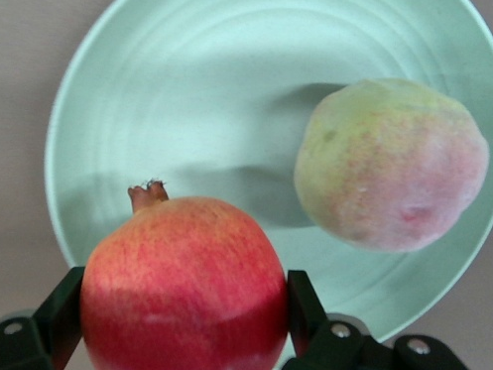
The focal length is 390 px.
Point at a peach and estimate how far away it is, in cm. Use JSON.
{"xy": [392, 158], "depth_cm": 14.1}
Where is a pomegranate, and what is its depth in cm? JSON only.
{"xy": [185, 297], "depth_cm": 11.3}
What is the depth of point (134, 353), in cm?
11.1
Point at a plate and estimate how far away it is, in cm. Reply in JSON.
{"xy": [193, 83], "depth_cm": 18.9}
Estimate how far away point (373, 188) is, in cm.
14.5
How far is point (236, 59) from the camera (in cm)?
18.8
